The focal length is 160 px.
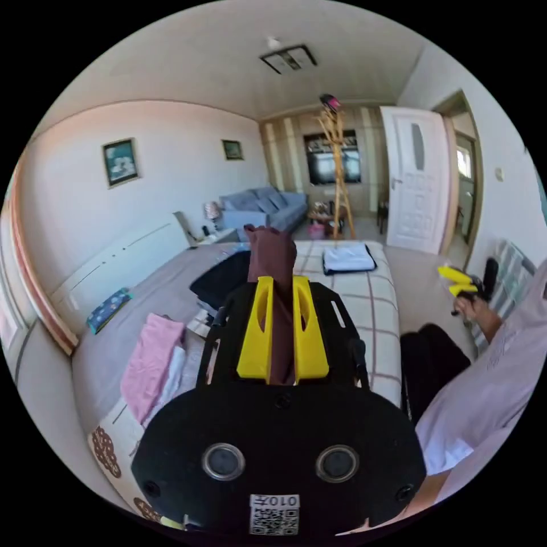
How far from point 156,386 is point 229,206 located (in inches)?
102.46

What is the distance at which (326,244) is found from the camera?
0.948 meters

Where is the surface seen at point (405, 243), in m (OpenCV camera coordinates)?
(1.986, -0.546, 1.936)

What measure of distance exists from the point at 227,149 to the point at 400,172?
303.5 cm

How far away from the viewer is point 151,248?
1653 millimetres

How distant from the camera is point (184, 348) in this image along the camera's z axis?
394 millimetres

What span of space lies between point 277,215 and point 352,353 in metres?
2.739

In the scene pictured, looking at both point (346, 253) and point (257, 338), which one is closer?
point (257, 338)

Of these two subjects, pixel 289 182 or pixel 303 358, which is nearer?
pixel 303 358

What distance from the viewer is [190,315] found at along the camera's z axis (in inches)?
30.91

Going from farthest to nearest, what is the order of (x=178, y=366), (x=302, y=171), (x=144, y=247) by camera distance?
(x=302, y=171) > (x=144, y=247) > (x=178, y=366)

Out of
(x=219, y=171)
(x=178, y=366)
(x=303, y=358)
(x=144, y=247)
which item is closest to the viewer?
(x=303, y=358)

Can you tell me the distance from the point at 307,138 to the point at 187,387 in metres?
4.336

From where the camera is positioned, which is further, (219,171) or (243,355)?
(219,171)

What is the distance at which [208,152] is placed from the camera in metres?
2.145

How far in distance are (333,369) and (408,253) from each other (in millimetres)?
2606

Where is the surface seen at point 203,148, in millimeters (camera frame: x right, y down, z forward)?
(-1243, -2247, 2033)

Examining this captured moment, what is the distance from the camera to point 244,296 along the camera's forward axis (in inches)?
3.93

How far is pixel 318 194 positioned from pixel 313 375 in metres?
4.040

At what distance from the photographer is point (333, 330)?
79mm

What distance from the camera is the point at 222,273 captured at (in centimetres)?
56.8

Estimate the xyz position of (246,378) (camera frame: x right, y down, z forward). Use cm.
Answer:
(-1.3, 4.3, 6.1)

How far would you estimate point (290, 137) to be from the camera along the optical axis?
9.267 ft
